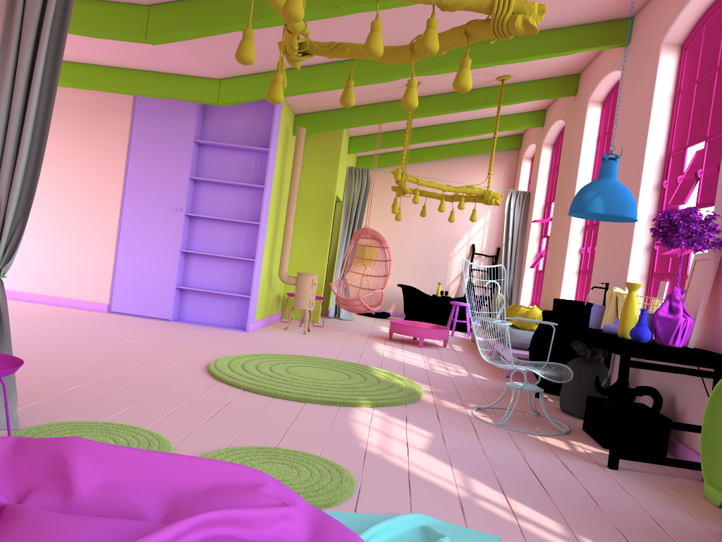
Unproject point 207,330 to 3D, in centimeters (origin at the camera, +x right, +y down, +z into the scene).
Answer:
(-189, 64, 769)

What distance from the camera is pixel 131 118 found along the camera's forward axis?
8004 millimetres

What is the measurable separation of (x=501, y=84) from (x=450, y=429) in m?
6.01

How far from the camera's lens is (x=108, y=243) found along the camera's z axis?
8050 millimetres

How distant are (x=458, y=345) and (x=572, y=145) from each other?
3367 millimetres

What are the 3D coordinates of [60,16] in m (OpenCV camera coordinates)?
(-1.68, -1.46, 3.49)

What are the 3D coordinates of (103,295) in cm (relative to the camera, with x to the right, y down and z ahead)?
(-333, 22, 807)

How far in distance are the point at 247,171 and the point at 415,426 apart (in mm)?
4854

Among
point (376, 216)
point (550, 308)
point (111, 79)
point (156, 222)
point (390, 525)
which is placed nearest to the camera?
point (390, 525)

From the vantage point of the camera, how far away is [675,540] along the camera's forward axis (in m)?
2.93

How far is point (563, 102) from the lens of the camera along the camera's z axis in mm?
9668

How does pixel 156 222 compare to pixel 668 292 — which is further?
pixel 156 222

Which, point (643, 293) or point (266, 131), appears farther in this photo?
point (266, 131)

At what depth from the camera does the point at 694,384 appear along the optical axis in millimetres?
4410

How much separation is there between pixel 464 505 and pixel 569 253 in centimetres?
593

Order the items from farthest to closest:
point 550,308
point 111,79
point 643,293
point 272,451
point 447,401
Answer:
point 550,308 > point 111,79 > point 643,293 > point 447,401 > point 272,451

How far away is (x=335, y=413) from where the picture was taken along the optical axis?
14.6ft

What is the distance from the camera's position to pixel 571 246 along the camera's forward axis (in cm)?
830

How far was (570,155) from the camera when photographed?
28.7 feet

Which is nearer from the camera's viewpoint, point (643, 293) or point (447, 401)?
point (447, 401)

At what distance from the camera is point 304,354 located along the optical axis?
6.86m

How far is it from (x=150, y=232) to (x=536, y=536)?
6.50 m

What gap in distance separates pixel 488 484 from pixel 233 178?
231 inches
